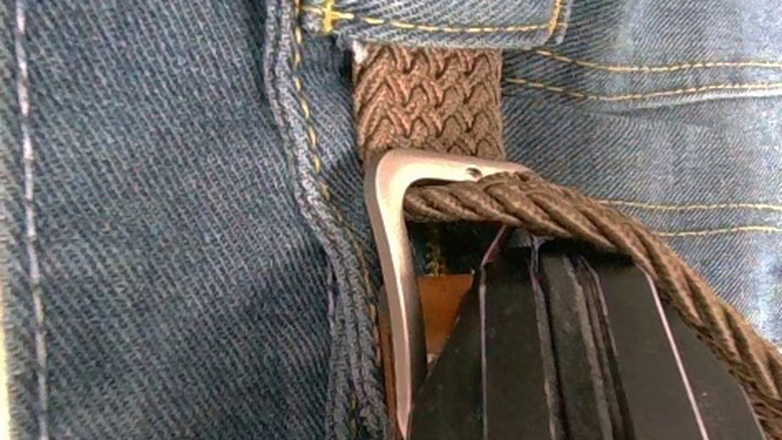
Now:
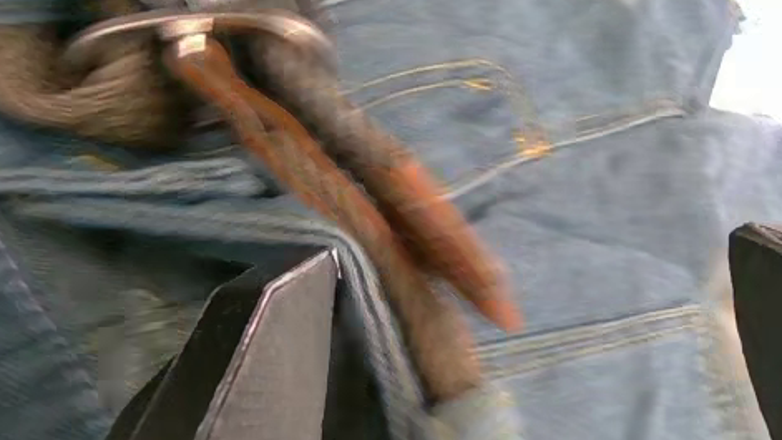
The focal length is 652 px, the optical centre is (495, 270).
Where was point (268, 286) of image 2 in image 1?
moved
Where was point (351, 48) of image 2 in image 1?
[708, 163]
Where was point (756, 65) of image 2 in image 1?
out of view
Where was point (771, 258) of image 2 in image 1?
on the gripper
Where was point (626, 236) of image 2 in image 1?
out of view
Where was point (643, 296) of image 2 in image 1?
out of view
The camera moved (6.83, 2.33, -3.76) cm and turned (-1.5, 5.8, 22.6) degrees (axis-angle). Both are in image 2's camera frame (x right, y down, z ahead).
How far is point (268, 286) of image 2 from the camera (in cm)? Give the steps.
Match in image 1: it moved, so can't triangulate
Estimated depth ~ 7.7 cm
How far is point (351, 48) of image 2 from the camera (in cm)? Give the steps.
Match in image 1: (708, 163)
Lens distortion: small
With the camera's turn undone = (708, 163) rotated by (1.5, -5.8, -22.6) degrees = (581, 89)
Disparity in x = 581 - 351 = 230 px
Pixels from centre = 581 - 495 = 86 px
Depth = (focal length * move right - pixels from centre * move ahead) / disparity = (652 * 6.83 - 86 * (-3.76)) / 230 = (4453.16 - (-323.36)) / 230 = 4776.52 / 230 = 20.8 cm
